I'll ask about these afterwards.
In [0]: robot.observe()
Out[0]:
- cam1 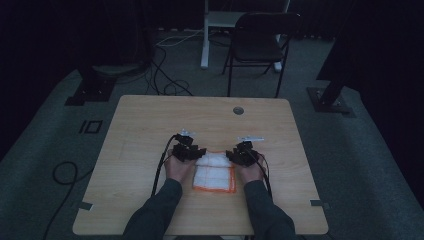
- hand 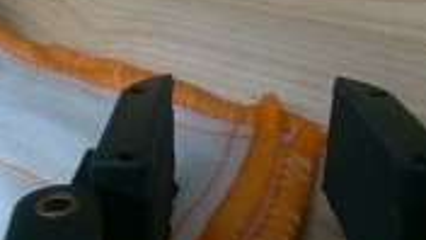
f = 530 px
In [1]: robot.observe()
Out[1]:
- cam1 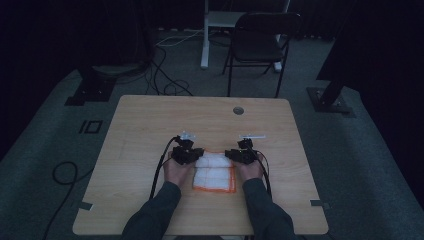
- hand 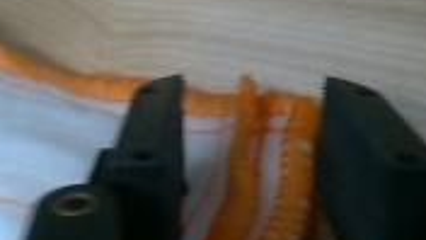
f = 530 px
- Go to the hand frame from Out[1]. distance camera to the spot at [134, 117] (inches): 3.2
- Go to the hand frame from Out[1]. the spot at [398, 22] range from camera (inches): 4.8
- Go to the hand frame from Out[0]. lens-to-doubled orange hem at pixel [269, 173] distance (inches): 3.9
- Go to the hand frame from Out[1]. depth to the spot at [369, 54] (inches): 4.8
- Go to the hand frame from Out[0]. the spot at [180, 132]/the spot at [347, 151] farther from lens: spot at [180, 132]
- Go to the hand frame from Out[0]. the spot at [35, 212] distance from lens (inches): 2.5
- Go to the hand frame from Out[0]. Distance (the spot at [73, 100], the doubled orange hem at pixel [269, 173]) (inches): 1.8
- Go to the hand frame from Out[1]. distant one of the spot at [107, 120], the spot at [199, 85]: spot at [199, 85]
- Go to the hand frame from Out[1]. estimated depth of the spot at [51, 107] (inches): 4.6
